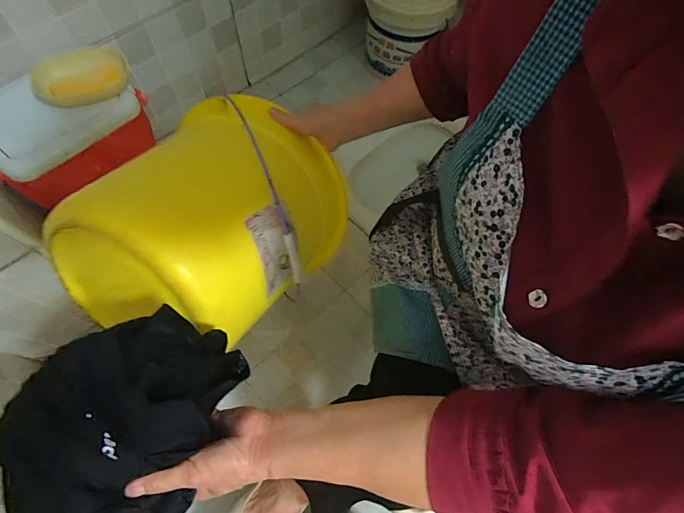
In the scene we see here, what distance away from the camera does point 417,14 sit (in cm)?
102.5

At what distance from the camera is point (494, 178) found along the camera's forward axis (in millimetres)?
243

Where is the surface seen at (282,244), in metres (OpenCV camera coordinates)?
(-0.085, -0.015, 0.512)

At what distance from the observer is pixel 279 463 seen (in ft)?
0.981

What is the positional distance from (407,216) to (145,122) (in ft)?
1.748

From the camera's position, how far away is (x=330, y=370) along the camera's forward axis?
0.798m

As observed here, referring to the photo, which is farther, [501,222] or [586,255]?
[501,222]

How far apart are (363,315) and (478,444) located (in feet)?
1.991

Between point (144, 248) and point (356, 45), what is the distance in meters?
1.167

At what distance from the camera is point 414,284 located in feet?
1.376

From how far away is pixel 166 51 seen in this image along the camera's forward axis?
870 millimetres

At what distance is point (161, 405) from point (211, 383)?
0.147ft

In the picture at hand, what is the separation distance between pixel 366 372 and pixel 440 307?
1.567 feet

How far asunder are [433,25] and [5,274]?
115.6 centimetres

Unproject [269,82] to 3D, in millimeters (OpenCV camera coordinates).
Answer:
(-223, -529, 1122)

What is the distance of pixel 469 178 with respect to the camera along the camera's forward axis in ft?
0.858

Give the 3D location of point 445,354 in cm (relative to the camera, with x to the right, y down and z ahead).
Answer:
(10.6, 10.1, 37.1)

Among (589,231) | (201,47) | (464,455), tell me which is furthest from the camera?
(201,47)

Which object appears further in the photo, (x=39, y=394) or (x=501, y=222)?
(x=39, y=394)

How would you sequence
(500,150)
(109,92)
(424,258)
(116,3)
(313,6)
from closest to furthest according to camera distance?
(500,150) < (424,258) < (109,92) < (116,3) < (313,6)

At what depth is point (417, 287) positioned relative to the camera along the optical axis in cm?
41.6

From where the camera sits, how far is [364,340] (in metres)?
0.837

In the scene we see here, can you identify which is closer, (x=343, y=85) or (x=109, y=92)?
(x=109, y=92)
